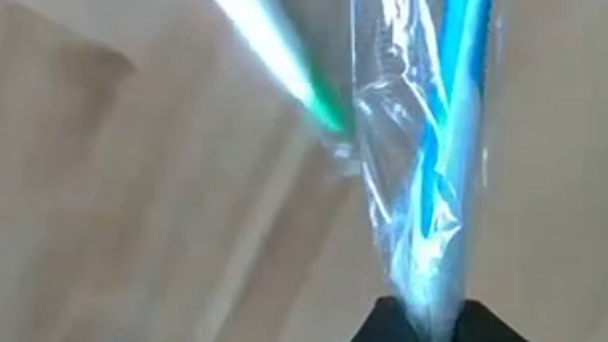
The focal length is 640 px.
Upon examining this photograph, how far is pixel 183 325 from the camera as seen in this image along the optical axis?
0.496ft

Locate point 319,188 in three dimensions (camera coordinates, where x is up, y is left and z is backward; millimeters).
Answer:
(-4, -4, -148)

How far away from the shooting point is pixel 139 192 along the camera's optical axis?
14.7 cm

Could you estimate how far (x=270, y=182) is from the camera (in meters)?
0.148

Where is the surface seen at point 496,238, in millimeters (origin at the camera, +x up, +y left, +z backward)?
(-16, -46, -150)

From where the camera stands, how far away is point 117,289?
149 mm

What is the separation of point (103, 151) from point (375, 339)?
0.279ft

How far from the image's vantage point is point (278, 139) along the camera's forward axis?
147 millimetres

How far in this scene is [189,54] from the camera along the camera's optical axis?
5.65 inches

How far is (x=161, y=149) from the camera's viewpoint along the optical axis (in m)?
0.146

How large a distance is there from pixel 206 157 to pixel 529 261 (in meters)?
0.081

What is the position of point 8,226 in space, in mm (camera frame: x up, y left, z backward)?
(-12, 64, -146)

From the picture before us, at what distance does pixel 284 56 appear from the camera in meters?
0.144

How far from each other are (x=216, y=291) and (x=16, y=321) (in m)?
0.045

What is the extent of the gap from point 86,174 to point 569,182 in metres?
0.111

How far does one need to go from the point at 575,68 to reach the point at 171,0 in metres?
0.092

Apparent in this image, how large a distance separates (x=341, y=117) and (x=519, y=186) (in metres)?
0.046

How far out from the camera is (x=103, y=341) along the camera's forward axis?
0.494ft
